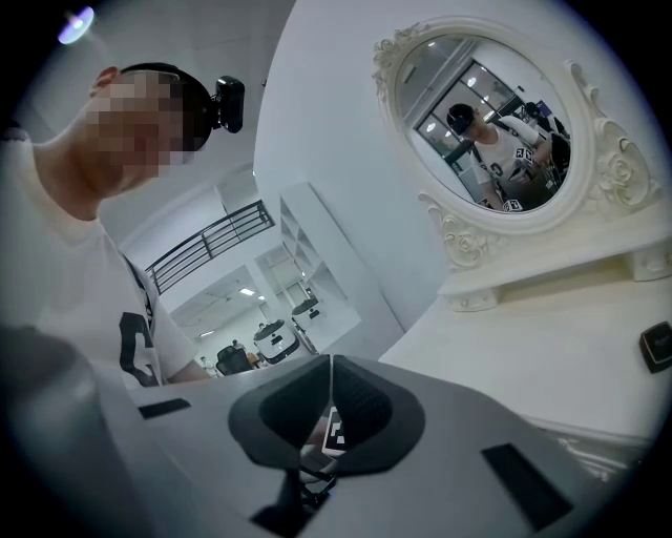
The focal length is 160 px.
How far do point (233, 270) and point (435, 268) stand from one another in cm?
324.8

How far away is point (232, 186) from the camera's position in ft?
11.30

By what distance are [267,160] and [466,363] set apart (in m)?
2.52

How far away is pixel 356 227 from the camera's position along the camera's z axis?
1002 mm

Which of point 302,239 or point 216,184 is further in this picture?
point 216,184

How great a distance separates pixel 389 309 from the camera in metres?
1.14

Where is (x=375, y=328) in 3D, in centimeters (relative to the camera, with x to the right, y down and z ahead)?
(30.6, 37.1, 109.4)

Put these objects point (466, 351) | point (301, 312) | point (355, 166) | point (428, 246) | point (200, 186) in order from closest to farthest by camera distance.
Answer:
point (466, 351) < point (428, 246) < point (355, 166) < point (301, 312) < point (200, 186)

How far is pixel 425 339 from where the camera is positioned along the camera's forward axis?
1.513ft

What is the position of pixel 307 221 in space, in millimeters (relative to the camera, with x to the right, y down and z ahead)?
(-190, -410, 1118)

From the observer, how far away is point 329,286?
1.70 m

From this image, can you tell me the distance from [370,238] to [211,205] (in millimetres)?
4186

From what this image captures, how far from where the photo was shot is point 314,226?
1123 mm

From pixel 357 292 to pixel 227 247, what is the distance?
3159mm

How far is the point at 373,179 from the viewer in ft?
2.15

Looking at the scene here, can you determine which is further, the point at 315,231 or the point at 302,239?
the point at 302,239

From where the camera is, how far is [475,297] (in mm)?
377

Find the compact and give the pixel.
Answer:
(656, 348)
